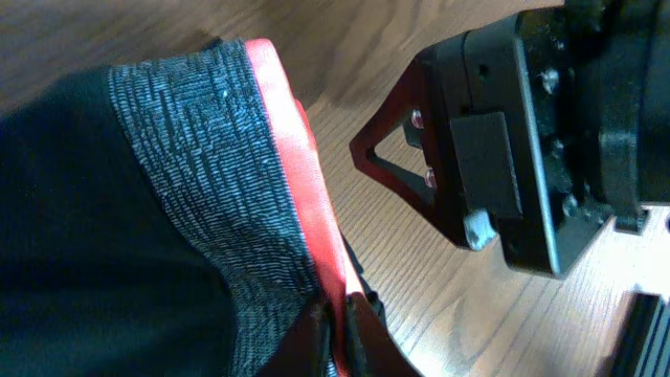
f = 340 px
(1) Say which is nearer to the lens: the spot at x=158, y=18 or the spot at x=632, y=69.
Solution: The spot at x=632, y=69.
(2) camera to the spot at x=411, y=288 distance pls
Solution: 258 millimetres.
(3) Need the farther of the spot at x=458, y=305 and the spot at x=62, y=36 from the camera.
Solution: The spot at x=458, y=305.
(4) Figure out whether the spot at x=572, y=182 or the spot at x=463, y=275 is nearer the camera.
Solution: The spot at x=572, y=182.
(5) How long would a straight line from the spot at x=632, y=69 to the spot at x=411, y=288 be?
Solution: 208 millimetres.
